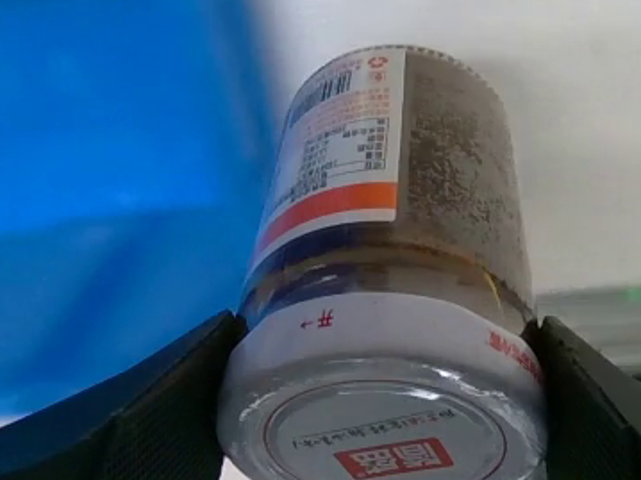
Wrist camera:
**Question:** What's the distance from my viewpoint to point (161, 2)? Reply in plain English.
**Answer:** The distance from the camera to point (161, 2) is 261 mm.

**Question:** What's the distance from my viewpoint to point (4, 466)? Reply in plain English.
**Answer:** The distance from the camera to point (4, 466) is 74 mm.

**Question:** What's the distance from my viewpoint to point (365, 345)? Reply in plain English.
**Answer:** The distance from the camera to point (365, 345) is 110 mm.

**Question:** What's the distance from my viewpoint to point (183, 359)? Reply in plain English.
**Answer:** The distance from the camera to point (183, 359) is 118 mm.

